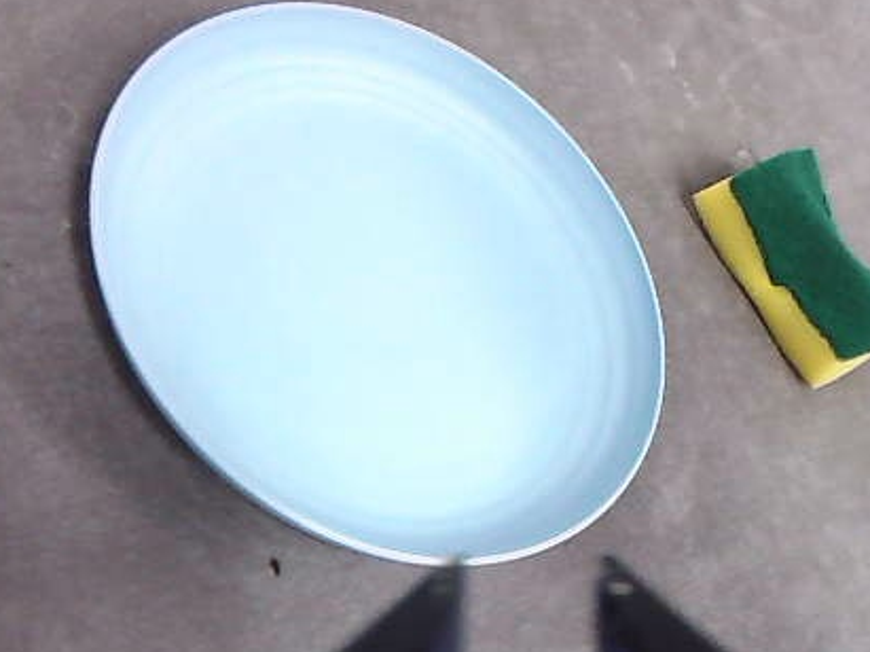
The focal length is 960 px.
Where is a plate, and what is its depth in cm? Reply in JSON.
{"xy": [369, 276], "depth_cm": 32.9}
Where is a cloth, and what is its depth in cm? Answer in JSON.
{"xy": [809, 265], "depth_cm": 43.5}
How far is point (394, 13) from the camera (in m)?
0.396
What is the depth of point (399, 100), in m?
0.354
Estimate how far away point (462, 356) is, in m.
0.338
